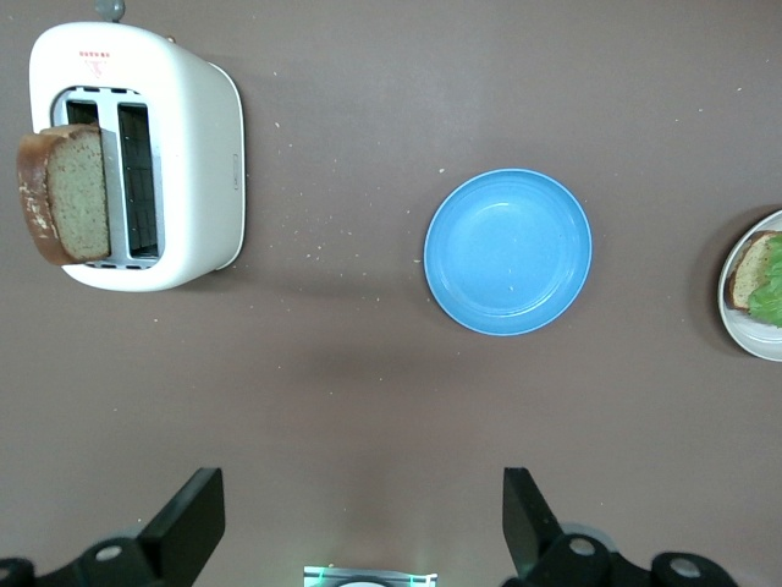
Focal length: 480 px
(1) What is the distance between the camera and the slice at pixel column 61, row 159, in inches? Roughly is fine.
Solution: 14 in.
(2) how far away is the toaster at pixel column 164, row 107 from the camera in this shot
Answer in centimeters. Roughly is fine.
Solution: 39 cm.
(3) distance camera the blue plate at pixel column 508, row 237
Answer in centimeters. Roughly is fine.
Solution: 57 cm.
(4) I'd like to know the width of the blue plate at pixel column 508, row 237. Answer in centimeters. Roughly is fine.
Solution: 20 cm.
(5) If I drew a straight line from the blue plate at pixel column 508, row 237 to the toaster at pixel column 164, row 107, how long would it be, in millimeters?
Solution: 383 mm.
